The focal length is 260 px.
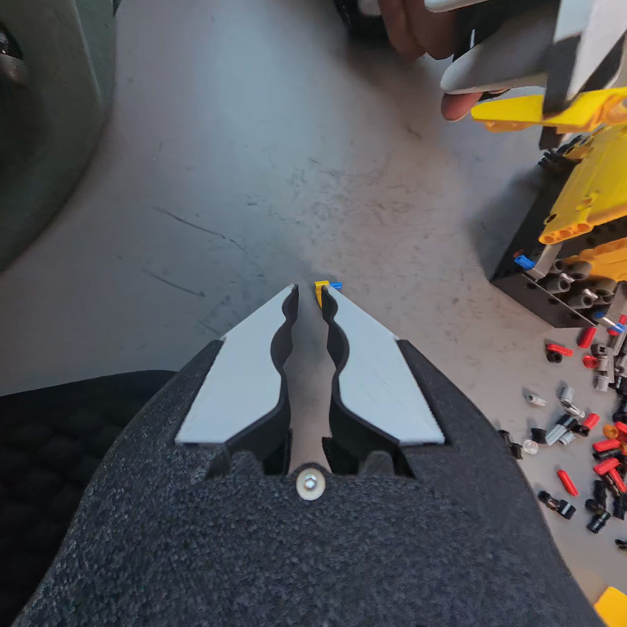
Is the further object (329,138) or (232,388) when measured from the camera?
(329,138)

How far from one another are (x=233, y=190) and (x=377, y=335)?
0.128 m

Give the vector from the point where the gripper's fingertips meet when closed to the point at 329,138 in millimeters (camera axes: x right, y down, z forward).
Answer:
(11, -100, 19)

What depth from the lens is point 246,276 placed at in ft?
0.519

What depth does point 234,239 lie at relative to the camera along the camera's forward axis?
15.9 cm

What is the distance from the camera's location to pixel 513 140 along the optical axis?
187 millimetres

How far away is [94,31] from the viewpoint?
5.80 inches

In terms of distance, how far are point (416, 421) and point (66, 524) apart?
0.163 meters

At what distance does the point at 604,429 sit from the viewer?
0.176 m

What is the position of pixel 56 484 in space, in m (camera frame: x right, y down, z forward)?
(-0.118, 0.078, 0.120)

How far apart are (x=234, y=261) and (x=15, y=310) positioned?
11.8 cm

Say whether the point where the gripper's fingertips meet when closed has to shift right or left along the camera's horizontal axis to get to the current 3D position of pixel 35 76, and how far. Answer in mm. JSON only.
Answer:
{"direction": "left", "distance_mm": 129}

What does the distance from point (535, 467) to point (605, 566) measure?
0.077 metres

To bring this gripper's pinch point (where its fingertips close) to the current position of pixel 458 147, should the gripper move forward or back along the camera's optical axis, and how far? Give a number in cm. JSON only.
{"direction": "forward", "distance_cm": 2.9}

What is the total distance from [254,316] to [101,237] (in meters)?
0.115

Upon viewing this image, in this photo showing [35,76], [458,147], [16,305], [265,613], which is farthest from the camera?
[458,147]

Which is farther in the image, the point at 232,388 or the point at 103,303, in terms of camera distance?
the point at 103,303

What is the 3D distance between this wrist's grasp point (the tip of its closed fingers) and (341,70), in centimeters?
15.1

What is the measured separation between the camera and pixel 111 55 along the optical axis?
0.521 ft

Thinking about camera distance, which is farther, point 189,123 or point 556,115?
point 189,123

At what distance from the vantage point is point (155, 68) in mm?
162

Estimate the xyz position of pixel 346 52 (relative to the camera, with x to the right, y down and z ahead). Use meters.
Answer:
(0.022, -0.176, 0.177)

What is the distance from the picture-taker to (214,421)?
0.067 m

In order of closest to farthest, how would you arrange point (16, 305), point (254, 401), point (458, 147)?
1. point (254, 401)
2. point (16, 305)
3. point (458, 147)

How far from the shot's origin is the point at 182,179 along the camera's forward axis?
15.9 centimetres

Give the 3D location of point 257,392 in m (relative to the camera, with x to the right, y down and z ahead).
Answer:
(-0.016, 0.022, 0.075)

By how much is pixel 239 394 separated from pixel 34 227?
0.164 metres
